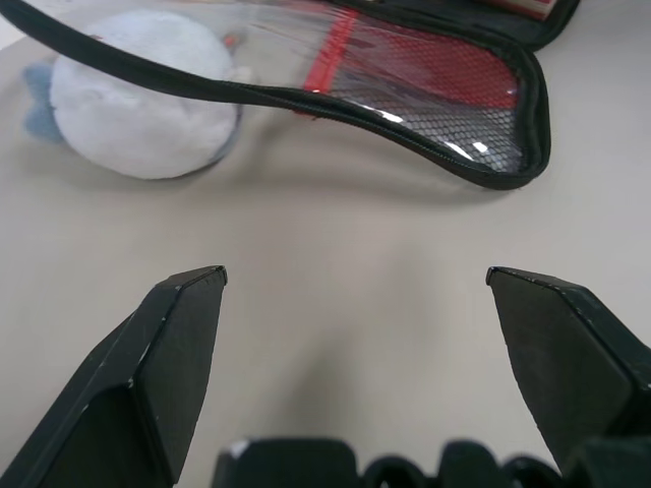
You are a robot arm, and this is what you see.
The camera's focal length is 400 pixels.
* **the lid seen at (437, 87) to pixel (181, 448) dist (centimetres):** 20.2
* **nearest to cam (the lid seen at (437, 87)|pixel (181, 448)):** pixel (181, 448)
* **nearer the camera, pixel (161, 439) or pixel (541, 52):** pixel (161, 439)
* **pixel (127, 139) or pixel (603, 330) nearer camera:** pixel (603, 330)
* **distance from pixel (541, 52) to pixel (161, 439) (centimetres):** 28.3
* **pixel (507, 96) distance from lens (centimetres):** 21.7
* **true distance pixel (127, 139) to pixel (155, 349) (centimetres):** 14.7
